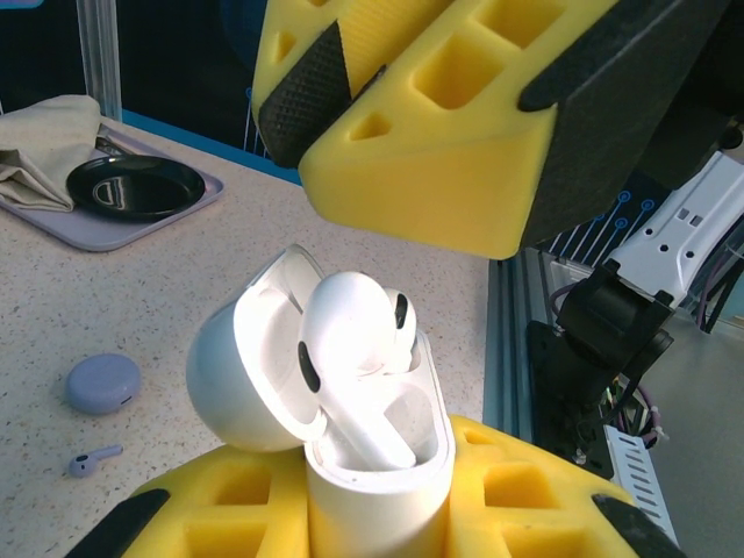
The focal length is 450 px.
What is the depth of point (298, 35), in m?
0.079
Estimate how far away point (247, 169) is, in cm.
70.0
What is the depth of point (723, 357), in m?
0.624
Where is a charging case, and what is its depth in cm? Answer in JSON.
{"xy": [384, 489], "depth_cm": 5.6}
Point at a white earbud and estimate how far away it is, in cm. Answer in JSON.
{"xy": [355, 342], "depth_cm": 7.1}
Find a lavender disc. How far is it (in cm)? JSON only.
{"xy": [102, 385], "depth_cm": 32.7}
